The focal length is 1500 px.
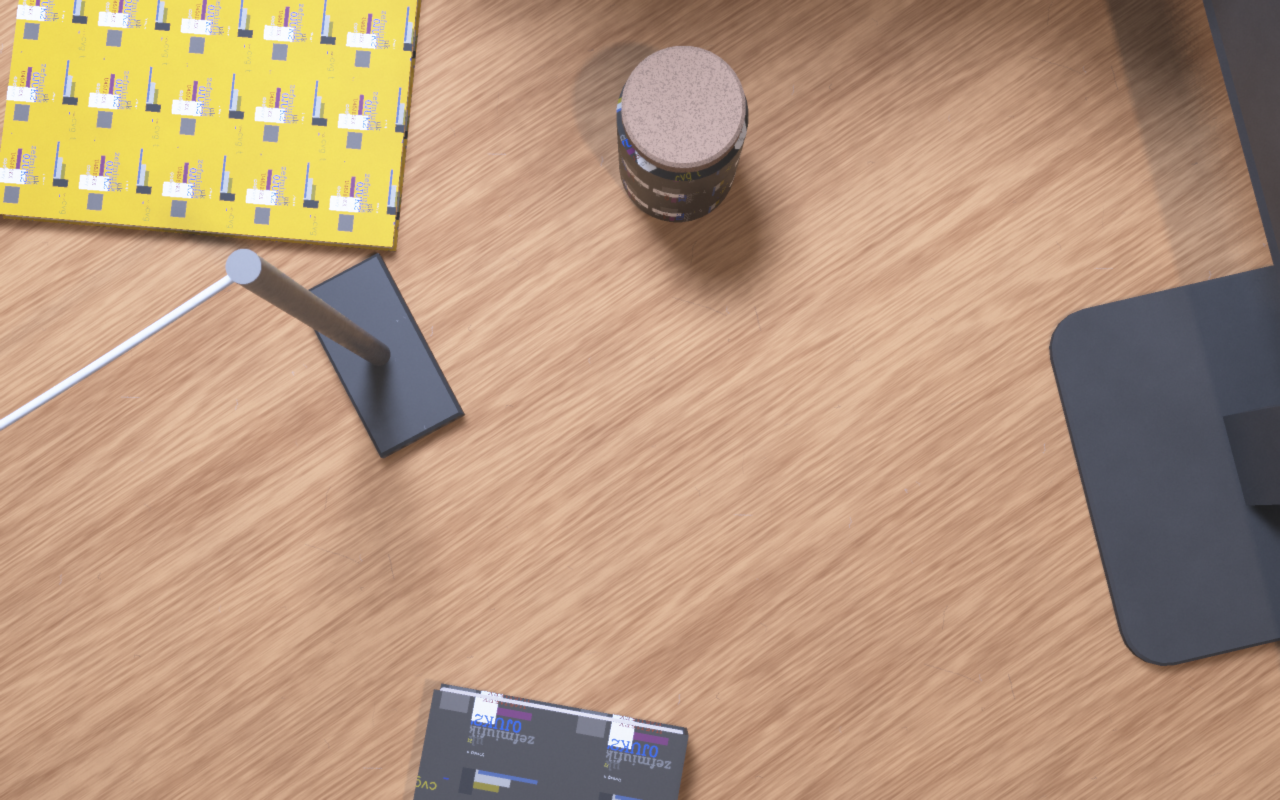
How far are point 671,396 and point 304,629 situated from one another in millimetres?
263

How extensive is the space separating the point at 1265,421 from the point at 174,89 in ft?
2.21

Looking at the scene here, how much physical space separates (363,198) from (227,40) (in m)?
0.13

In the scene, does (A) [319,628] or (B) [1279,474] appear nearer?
(B) [1279,474]

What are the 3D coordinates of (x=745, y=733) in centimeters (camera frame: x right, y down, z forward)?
(6.3, 20.0, 89.8)

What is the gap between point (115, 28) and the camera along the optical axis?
3.011 feet

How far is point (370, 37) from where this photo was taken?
917 millimetres

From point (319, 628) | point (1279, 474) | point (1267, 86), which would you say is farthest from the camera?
point (319, 628)

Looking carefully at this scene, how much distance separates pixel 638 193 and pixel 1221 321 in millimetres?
362

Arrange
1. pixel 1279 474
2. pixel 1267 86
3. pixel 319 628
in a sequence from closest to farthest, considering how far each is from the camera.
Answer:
pixel 1267 86, pixel 1279 474, pixel 319 628

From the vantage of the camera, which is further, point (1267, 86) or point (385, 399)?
point (385, 399)

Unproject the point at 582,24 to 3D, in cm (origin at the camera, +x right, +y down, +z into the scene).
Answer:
(-3.6, -23.4, 93.4)

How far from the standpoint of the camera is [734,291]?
0.92 meters

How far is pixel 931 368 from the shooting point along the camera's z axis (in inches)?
36.07

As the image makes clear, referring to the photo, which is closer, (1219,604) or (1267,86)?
(1267,86)

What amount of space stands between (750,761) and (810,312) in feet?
0.90

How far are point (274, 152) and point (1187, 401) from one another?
57.3cm

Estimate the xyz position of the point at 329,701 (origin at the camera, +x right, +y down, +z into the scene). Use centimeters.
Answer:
(-18.6, 18.1, 90.0)

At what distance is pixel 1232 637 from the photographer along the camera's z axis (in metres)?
0.89

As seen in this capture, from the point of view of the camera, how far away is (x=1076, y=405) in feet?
2.97

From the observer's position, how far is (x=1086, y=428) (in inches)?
35.56

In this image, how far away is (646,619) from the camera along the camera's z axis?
90.4 cm

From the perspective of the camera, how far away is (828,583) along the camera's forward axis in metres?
0.91
